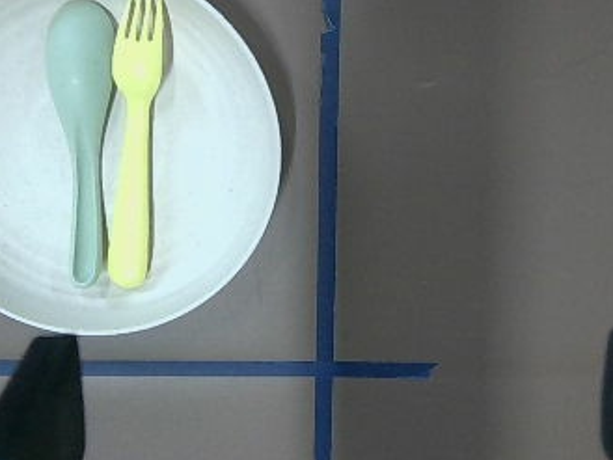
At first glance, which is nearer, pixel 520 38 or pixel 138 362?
pixel 520 38

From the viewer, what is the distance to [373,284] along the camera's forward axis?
0.490 metres

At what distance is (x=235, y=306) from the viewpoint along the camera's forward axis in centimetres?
49.5

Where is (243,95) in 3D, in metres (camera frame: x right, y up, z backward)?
(-0.033, 0.069, -0.447)

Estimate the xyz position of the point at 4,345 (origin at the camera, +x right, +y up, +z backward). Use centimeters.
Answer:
(-17.2, -6.6, -50.1)

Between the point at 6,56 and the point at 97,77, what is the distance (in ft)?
0.176

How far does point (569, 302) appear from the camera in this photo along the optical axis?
1.625 ft

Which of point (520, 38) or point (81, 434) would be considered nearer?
point (81, 434)

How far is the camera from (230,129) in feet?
1.497

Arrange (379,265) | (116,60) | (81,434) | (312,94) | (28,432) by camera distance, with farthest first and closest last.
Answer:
(379,265), (312,94), (116,60), (81,434), (28,432)

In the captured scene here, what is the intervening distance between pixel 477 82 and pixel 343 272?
12.7cm

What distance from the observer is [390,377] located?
50.9 centimetres

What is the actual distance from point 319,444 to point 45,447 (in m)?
0.411

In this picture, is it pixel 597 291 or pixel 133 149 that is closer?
pixel 133 149

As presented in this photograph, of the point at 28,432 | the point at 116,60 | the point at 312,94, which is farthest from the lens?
the point at 312,94

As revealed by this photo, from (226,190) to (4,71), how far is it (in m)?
0.132

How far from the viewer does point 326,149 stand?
0.465 meters

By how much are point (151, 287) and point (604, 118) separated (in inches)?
10.16

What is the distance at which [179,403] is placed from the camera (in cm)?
51.3

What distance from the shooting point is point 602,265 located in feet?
1.602

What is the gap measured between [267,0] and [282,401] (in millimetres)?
228

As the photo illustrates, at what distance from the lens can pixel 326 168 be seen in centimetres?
46.9

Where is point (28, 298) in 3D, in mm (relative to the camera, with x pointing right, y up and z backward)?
(-150, -37, -472)
